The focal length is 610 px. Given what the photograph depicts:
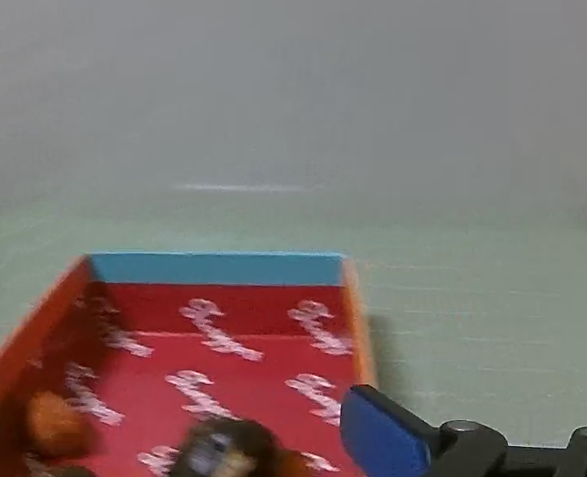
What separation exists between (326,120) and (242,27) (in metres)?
0.124

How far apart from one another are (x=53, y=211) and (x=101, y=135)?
0.118 metres

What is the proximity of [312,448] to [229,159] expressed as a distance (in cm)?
39.6

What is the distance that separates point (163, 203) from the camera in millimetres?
657

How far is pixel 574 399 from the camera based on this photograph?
1.041 ft

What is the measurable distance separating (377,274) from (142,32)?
347 mm

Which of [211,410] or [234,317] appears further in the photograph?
[234,317]

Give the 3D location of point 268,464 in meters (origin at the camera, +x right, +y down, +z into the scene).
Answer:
(-0.007, 0.082, 0.213)

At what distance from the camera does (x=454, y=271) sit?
0.485 metres

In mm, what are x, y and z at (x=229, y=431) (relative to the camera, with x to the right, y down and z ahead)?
(-21, 68, 208)

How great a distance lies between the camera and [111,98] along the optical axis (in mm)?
626

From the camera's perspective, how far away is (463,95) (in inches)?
22.45

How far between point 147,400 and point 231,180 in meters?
0.349

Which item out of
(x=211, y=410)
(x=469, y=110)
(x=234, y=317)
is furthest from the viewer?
(x=469, y=110)

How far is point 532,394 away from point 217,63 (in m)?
0.435

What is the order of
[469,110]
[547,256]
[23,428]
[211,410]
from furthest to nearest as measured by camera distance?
[469,110] > [547,256] > [211,410] > [23,428]

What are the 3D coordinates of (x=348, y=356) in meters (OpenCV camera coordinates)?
(0.034, 0.071, 0.366)

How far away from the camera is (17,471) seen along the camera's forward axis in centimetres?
25.2

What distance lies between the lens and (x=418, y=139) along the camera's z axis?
59.2 centimetres

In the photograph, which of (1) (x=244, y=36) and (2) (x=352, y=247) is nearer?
(2) (x=352, y=247)

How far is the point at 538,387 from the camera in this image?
0.333m

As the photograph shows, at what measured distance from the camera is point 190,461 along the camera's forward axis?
7.93 inches

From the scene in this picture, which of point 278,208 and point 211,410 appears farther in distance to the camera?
point 278,208
